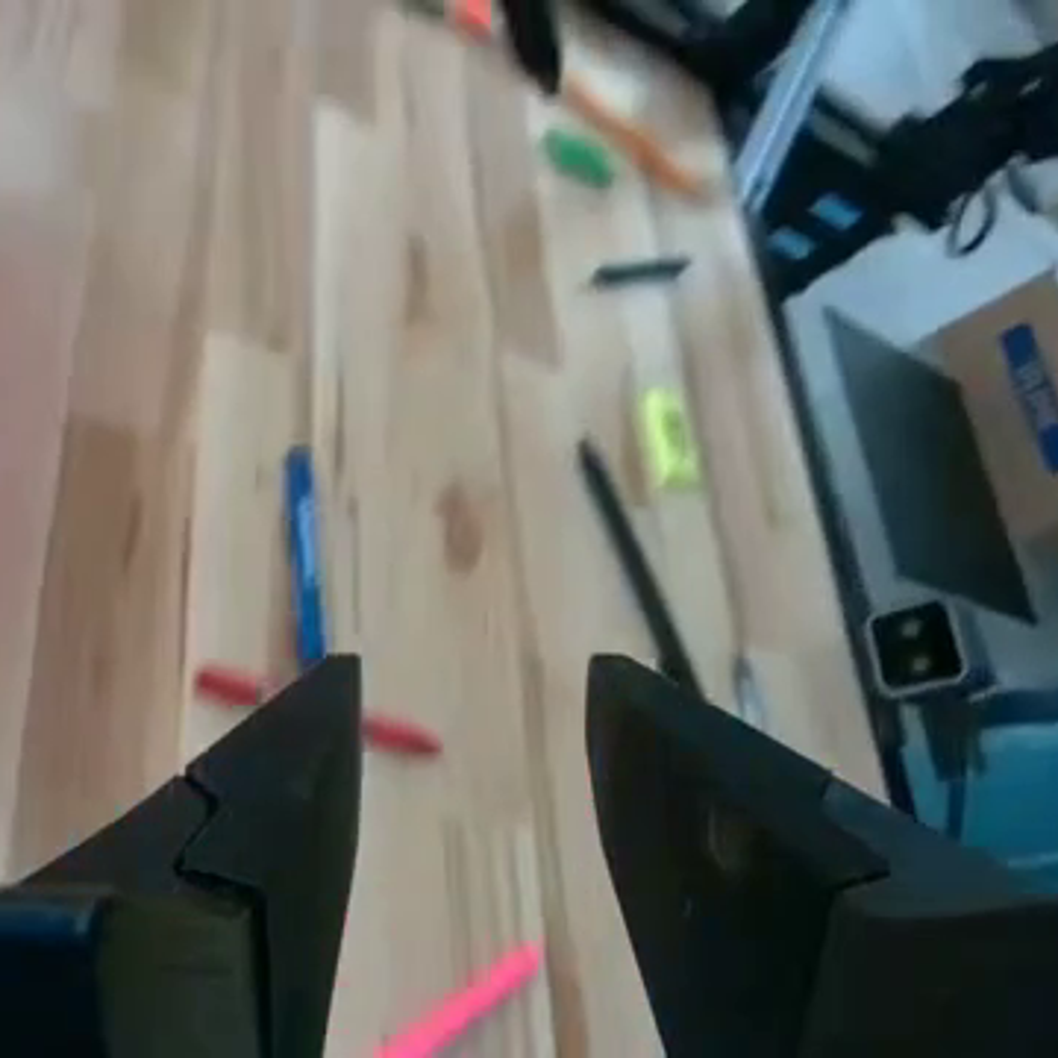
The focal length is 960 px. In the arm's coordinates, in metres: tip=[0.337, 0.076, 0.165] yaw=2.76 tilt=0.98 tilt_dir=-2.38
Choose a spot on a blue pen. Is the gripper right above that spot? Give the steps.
Blue pen: at (301, 498)
Going straight down, the gripper lands at: (73, 904)
Offset right in the picture ≈ 0.056 m
Offset up in the picture ≈ 0.138 m
Picture right, in the arm's axes = (cos(yaw), sin(yaw)) = (cos(2.76), sin(2.76)) = (-0.928, 0.372)
Picture up, in the arm's axes = (-sin(yaw), cos(yaw)) = (-0.372, -0.928)
Move = offset right · picture right + offset up · picture up = 0.056 · (-0.928, 0.372) + 0.138 · (-0.372, -0.928) = (-0.103, -0.107) m
New position = tip + move = (0.337, 0.076) + (-0.103, -0.107) = (0.234, -0.031) m
Length of the move = √((-0.103)² + (-0.107)²) = 0.149 m
Lined up (within 0.02 m)? 0.149 ≥ 0.02, so no
